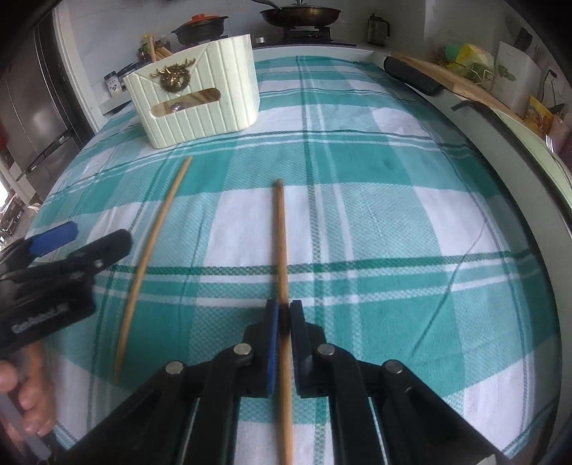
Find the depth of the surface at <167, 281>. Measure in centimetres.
14.3 centimetres from the camera.
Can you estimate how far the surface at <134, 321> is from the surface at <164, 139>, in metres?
Approximately 0.238 metres.
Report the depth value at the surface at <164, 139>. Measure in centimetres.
The depth is 24.3 centimetres.
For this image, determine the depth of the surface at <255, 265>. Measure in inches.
5.7 inches.
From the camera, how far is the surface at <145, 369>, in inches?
Estimated at 4.3 inches.
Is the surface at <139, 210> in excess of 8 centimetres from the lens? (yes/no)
yes
